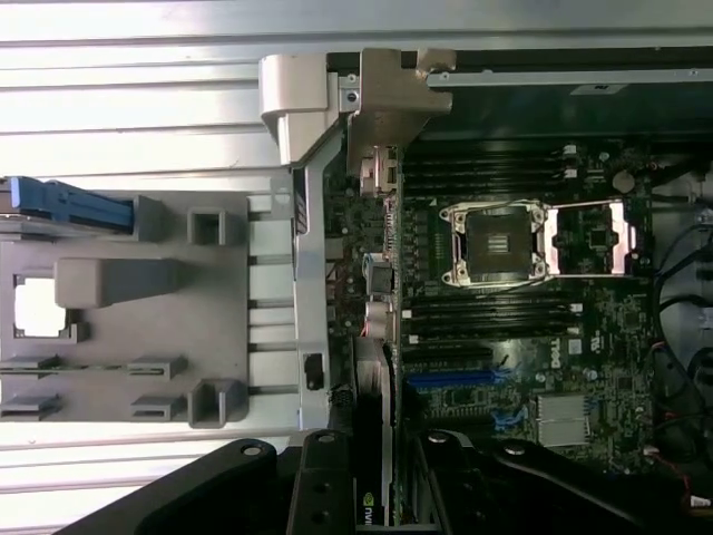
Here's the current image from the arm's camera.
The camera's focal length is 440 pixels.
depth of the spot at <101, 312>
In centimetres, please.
I'd say 39.0 cm.
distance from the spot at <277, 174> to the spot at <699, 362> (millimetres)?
About 409 mm apart.
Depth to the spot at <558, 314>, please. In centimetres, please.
Its depth is about 38.6 cm.
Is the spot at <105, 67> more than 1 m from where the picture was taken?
no
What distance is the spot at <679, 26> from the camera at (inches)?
Roughly 15.7 in from the viewpoint.
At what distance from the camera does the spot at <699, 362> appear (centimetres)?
38.1 cm or so.
